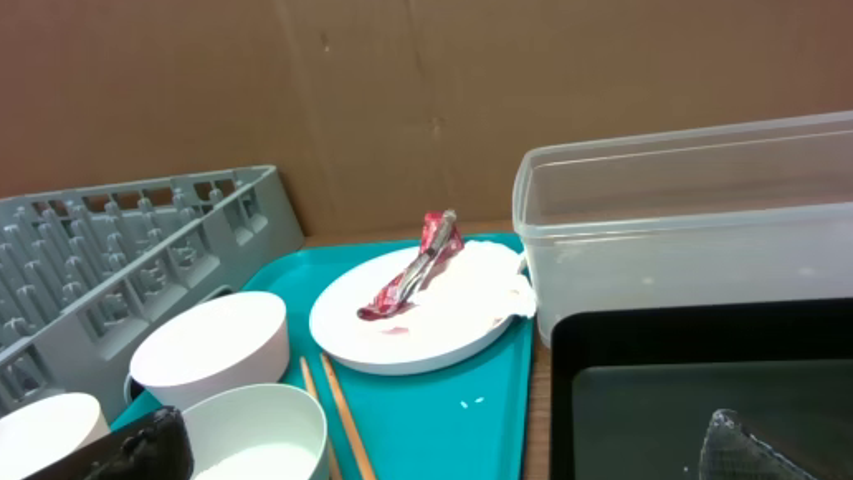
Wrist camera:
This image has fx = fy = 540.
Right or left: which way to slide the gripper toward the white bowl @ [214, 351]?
left
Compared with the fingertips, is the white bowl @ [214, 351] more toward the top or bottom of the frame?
Top.
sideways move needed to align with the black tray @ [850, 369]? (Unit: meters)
0.250 right
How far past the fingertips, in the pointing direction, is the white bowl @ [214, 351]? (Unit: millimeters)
296
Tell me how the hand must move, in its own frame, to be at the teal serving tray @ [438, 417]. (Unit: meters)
0.004 left, then 0.186 down, then 0.207 forward
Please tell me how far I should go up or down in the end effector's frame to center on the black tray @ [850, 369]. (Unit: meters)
0.138 down
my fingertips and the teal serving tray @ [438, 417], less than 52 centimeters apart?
Yes.
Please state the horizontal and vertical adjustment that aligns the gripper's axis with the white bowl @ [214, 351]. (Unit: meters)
0.194 left, then 0.199 down
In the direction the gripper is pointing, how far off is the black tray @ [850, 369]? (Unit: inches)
7.7
